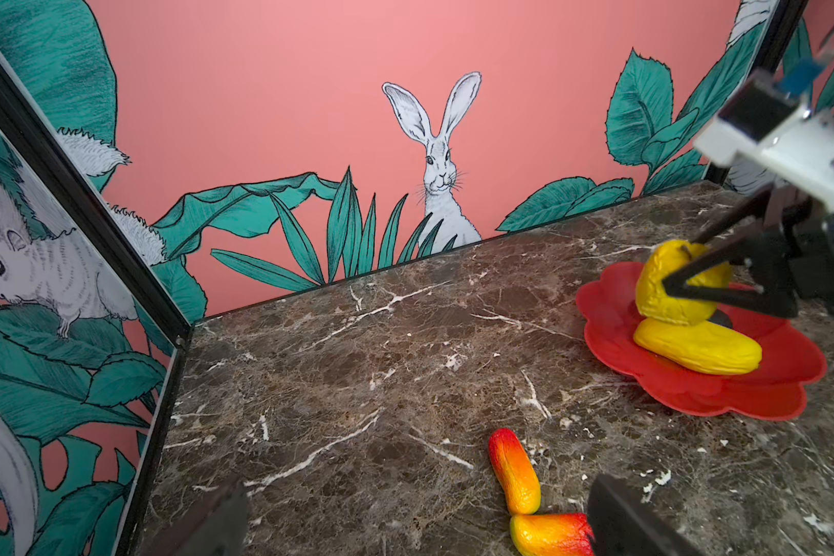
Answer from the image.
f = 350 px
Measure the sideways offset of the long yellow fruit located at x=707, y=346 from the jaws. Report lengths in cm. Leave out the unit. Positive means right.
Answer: 32.6
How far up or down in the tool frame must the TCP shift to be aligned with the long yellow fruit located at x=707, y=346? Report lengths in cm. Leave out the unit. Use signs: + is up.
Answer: -13.1
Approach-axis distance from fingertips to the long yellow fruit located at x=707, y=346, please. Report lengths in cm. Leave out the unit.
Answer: 25.4
